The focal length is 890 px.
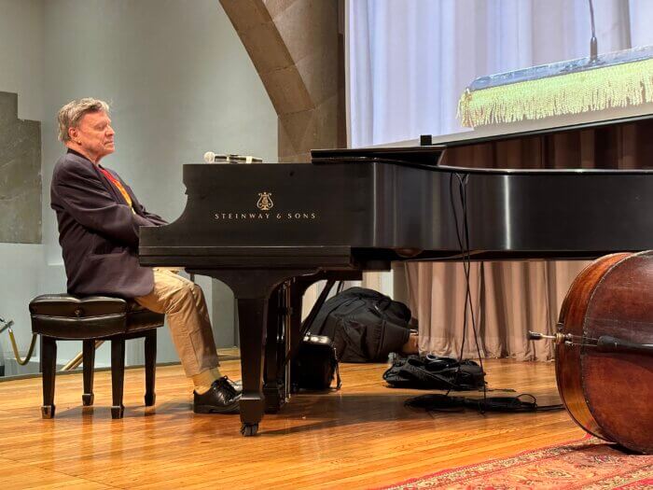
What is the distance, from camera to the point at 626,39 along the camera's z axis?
15.6 feet

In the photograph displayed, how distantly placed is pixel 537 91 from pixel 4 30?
5.67m

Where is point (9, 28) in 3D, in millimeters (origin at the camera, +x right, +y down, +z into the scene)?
(-2961, -2023, 8328)

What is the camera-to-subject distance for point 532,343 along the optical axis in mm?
5547

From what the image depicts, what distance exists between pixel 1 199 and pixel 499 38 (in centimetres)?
503

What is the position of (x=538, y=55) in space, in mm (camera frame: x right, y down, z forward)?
(1242, -1109, 5215)

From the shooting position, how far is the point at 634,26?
467cm

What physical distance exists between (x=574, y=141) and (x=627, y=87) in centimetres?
107

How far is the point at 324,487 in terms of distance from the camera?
2.13 meters

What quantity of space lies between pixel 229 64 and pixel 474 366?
3978 millimetres

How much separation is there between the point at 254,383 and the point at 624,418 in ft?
3.78

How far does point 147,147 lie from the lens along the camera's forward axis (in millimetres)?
7945

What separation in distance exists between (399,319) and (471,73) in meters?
1.65

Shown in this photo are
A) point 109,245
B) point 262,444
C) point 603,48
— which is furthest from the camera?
point 603,48

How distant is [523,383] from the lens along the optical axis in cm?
437

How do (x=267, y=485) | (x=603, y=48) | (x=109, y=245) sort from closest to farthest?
(x=267, y=485) < (x=109, y=245) < (x=603, y=48)

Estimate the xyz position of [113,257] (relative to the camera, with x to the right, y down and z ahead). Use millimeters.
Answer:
(-798, 45, 3334)

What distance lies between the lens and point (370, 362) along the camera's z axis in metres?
5.61

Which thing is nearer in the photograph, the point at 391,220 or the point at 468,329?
the point at 391,220

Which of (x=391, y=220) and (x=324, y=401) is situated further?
(x=324, y=401)

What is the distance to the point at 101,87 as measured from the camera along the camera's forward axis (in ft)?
27.3

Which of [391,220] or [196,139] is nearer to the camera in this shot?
[391,220]

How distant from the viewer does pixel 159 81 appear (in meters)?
7.90
